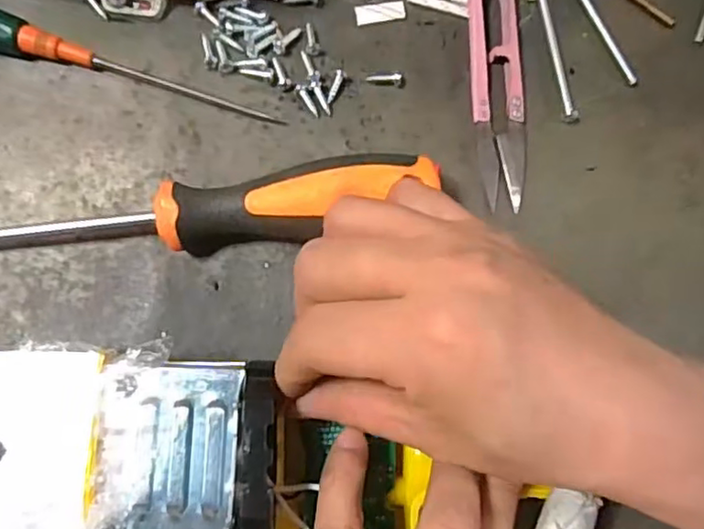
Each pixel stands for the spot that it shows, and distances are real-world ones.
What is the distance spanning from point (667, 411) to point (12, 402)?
0.20 m

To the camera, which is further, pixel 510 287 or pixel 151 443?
pixel 151 443

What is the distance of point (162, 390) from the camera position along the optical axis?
20.5 cm

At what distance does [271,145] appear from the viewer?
25.3cm

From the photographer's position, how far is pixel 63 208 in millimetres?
243

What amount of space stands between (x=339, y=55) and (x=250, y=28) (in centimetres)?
3.7

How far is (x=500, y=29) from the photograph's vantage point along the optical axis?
26.5 centimetres

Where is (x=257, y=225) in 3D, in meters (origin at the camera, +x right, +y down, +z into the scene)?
(-0.034, -0.014, 0.228)

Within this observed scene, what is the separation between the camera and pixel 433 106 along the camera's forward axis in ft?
0.85

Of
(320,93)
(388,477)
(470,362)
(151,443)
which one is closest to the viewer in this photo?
(470,362)

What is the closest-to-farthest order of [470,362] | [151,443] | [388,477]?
[470,362] < [151,443] < [388,477]

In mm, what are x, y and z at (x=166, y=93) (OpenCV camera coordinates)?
(-73, -68, 252)

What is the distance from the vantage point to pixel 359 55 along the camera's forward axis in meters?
0.26

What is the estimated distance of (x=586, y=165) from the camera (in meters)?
0.26

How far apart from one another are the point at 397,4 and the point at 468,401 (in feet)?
0.59

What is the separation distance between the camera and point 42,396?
0.20 m

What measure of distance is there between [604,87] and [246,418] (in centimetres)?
20.1

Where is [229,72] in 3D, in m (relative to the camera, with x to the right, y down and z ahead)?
(-0.049, -0.076, 0.253)

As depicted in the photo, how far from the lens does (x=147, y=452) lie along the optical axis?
203 millimetres

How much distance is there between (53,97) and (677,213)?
25.8 cm

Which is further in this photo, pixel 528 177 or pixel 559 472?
pixel 528 177

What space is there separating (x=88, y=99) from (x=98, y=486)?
0.15 m

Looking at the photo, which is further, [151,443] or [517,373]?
[151,443]
